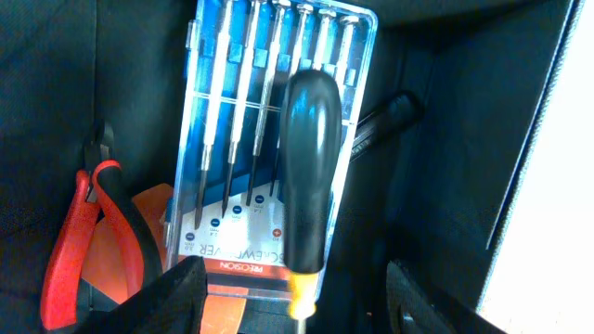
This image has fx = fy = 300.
**Which one is more in the foreground, the spot at pixel <92, 121> or the spot at pixel <192, 143>?**
The spot at pixel <192, 143>.

**Is it the case that the spot at pixel <397, 301> is closer to the camera than the spot at pixel <236, 64>?**
Yep.

**What distance is the spot at pixel <224, 87> from the camera at?**
5.0 in.

**Which of the spot at pixel <300, 78> and the spot at pixel <559, 213> is at the front, depth-wise?**
The spot at pixel <300, 78>.

